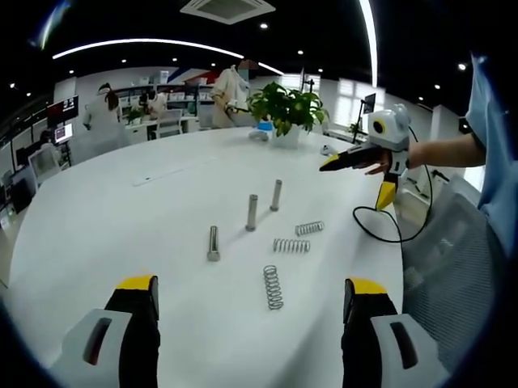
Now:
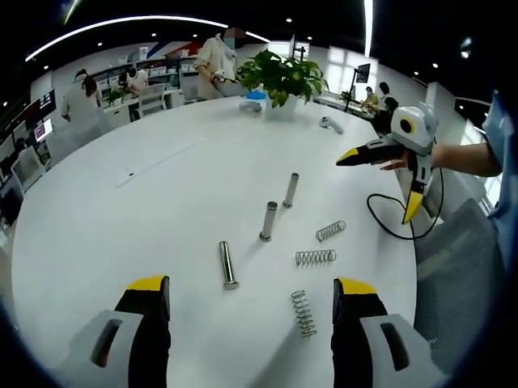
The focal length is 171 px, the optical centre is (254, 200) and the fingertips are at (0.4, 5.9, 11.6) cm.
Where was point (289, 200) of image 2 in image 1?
[275, 203]
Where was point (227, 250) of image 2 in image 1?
[216, 232]
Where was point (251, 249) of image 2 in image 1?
[236, 235]
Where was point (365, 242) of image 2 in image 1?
[344, 241]
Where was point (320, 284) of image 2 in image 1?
[292, 267]
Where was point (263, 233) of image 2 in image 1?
[248, 224]
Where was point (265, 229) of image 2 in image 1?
[249, 220]
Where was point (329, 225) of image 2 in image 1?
[308, 223]
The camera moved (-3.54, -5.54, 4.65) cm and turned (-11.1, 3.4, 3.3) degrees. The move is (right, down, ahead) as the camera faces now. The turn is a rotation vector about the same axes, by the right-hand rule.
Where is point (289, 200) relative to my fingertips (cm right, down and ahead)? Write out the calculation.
Same point in image 1: (275, 203)
Lens distortion: small
Corrected for the turn = (275, 203) rotated by (11.1, -3.4, -3.3) degrees = (264, 169)
Parallax in y = 169 - 200 = -31 px
Pixels from centre = 169 - 200 = -31 px
Depth = (focal length * move down - pixels from centre * move ahead) / parallax = (171 * (-5.54) - (-31) * 4.65) / (-31) = (-947.34 - (-144.15)) / (-31) = -803.19 / (-31) = 25.9 cm
Right of the camera = (x - centre x) * depth / focal length = (289 - 254) * 25.9 / 171 = 5.3 cm
Down from the camera = (y - centre y) * depth / focal length = (200 - 200) * 25.9 / 171 = 0.0 cm
Offset = (right, down, depth) - fingertips = (5.3, 0.0, 25.9) - (0.4, 5.9, 11.6) = (4.9, -5.9, 14.3) cm
Would the fingertips close on that exact spot? no
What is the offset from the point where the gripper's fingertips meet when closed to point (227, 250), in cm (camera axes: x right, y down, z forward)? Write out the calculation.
Same point in image 1: (216, 232)
Lens distortion: small
Corrected for the turn = (216, 232) rotated by (11.1, -3.4, -3.3) degrees = (207, 201)
Parallax in y = 201 - 250 = -49 px
Pixels from centre = 201 - 200 = 1 px
Depth = (focal length * move down - pixels from centre * move ahead) / parallax = (171 * (-5.54) - 1 * 4.65) / (-49) = (-947.34 - 4.65) / (-49) = -951.99 / (-49) = 19.4 cm
Right of the camera = (x - centre x) * depth / focal length = (227 - 254) * 19.4 / 171 = -3.1 cm
Down from the camera = (y - centre y) * depth / focal length = (250 - 200) * 19.4 / 171 = 5.7 cm
Offset = (right, down, depth) - fingertips = (-3.1, 5.7, 19.4) - (0.4, 5.9, 11.6) = (-3.5, -0.2, 7.8) cm
Would the fingertips close on that exact spot? no
